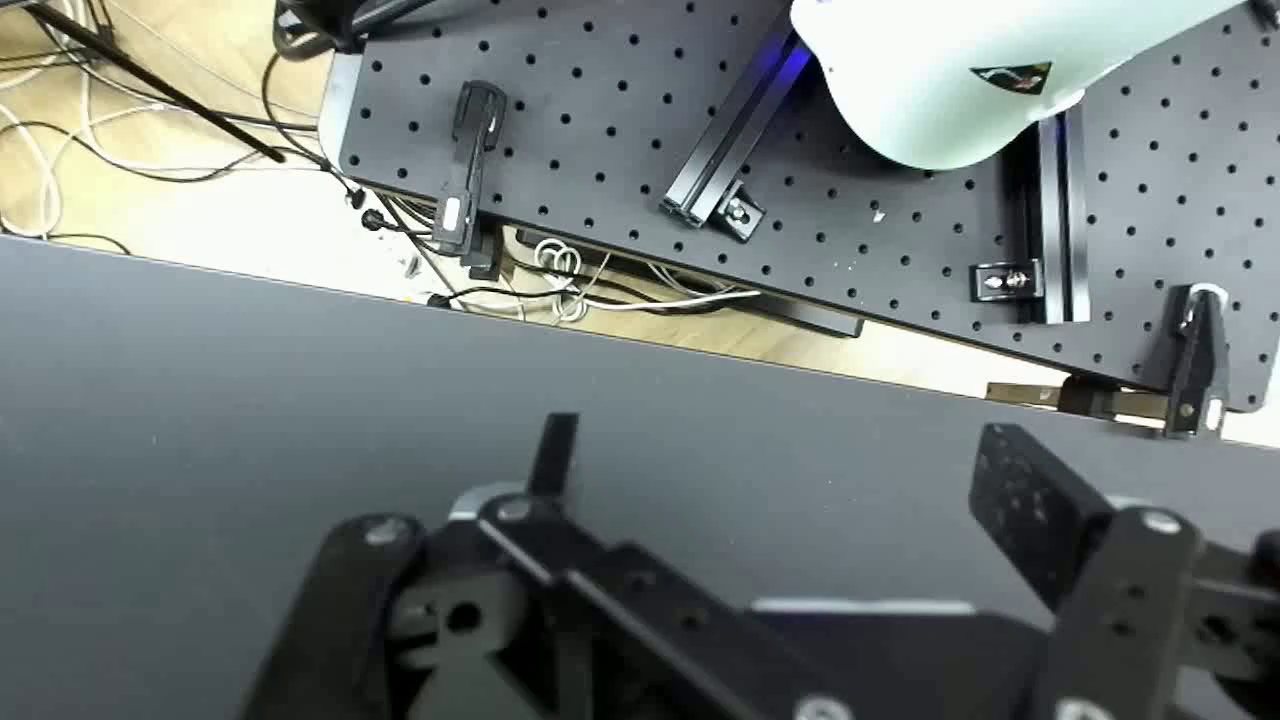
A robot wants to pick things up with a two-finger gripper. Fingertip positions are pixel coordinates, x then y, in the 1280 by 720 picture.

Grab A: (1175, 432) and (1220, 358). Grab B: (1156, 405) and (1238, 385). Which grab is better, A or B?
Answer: B

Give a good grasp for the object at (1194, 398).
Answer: [[1167, 382], [1232, 397]]

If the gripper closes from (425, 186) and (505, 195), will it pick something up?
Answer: Yes

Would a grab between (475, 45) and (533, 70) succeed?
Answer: No

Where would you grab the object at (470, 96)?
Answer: [[436, 168], [502, 176]]

